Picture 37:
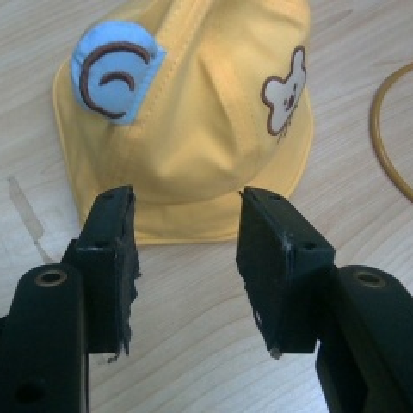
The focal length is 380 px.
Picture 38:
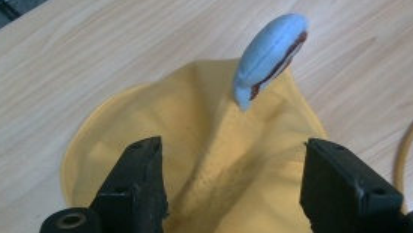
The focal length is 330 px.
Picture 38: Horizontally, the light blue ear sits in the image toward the right.
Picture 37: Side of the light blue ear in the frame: left.
